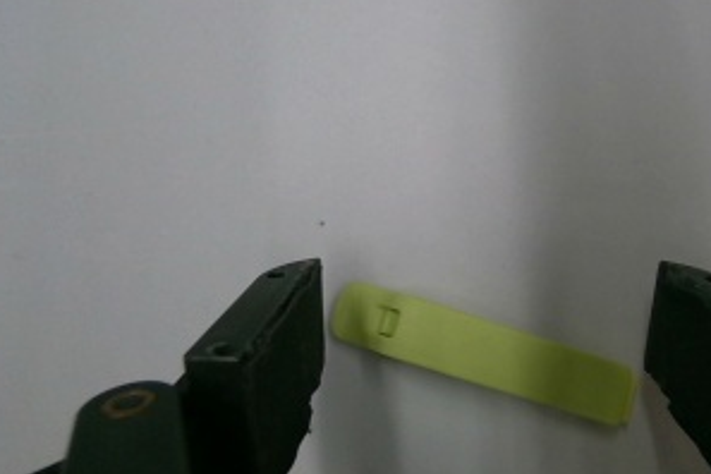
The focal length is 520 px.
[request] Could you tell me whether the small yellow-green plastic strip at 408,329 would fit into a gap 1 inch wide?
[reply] Yes
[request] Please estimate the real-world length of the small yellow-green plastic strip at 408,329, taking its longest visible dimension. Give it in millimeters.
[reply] Around 67 millimeters long.
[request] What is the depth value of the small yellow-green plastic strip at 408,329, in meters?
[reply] The depth is 0.11 meters.
